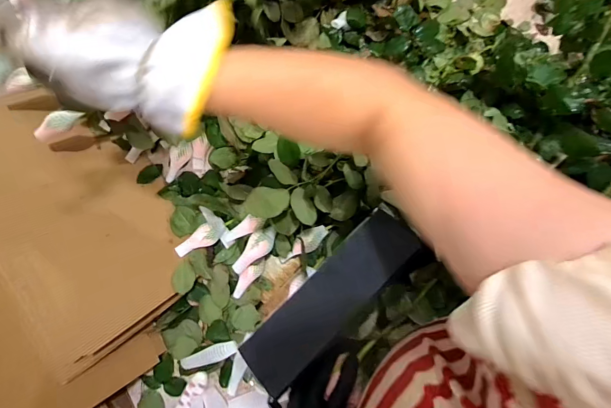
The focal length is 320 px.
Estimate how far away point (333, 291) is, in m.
0.33
